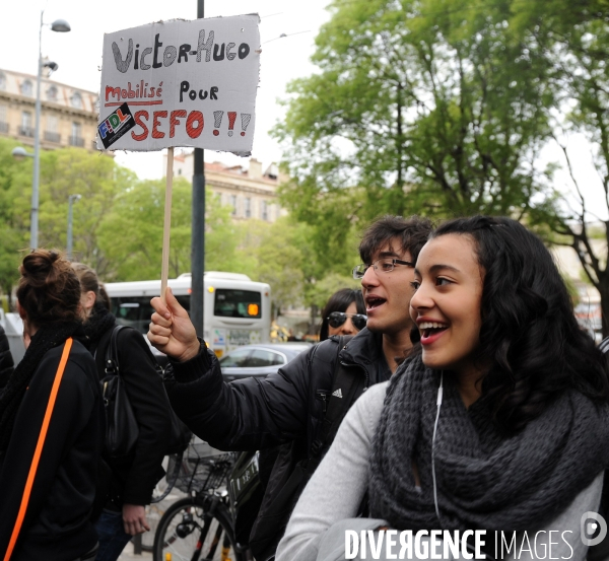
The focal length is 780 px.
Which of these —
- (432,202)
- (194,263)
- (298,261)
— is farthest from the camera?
(298,261)

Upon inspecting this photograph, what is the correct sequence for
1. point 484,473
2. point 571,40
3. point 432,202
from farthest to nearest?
point 432,202 > point 571,40 > point 484,473

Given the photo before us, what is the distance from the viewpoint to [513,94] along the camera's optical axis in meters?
16.7

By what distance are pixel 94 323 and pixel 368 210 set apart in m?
17.5

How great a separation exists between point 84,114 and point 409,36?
54703mm

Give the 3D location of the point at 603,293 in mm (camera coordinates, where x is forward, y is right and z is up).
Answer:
(17844, 6842, -302)

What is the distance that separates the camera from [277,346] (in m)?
13.2

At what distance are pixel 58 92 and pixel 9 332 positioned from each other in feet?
220

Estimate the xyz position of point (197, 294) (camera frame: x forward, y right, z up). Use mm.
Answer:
(7617, -1046, -139)

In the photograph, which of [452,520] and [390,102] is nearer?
[452,520]

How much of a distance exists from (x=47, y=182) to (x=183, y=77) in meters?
41.3

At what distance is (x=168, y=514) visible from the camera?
4.77 m

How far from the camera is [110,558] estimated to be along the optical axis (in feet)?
11.7

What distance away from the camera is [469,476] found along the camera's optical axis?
5.09ft

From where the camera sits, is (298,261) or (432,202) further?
(298,261)

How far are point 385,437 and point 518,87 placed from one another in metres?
16.1

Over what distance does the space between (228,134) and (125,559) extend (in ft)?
12.7

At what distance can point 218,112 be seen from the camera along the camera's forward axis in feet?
9.05

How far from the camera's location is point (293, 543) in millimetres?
1722

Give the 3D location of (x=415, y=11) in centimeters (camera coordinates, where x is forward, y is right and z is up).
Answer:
(2002, 285, 691)

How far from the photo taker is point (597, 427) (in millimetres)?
1616

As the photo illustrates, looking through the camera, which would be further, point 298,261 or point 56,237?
point 298,261

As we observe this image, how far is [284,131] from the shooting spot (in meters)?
22.2
